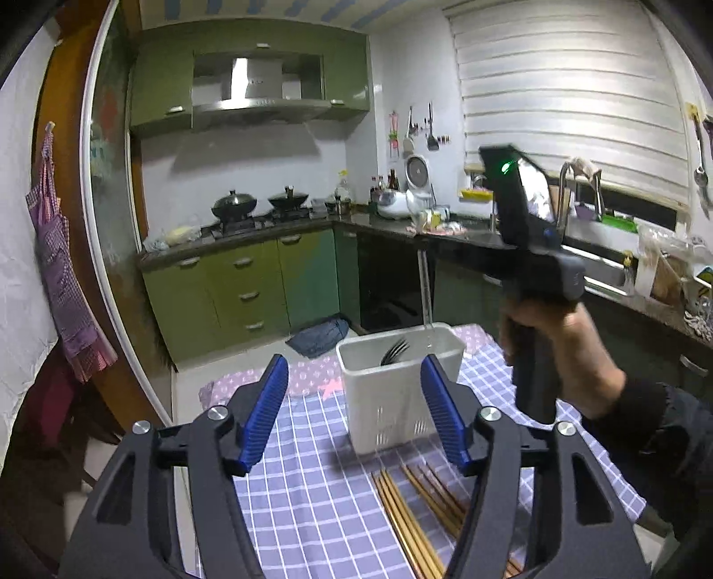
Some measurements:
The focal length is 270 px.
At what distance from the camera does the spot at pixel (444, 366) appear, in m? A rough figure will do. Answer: Approximately 0.29 metres.
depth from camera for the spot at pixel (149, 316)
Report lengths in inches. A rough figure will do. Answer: Approximately 51 inches.
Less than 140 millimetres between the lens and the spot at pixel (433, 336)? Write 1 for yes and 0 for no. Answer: 0
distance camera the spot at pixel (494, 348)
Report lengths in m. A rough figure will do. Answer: Approximately 0.53 metres.
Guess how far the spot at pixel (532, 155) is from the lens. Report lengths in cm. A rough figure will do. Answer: Approximately 111 centimetres.
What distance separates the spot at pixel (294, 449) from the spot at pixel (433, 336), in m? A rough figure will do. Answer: Approximately 0.25 metres.
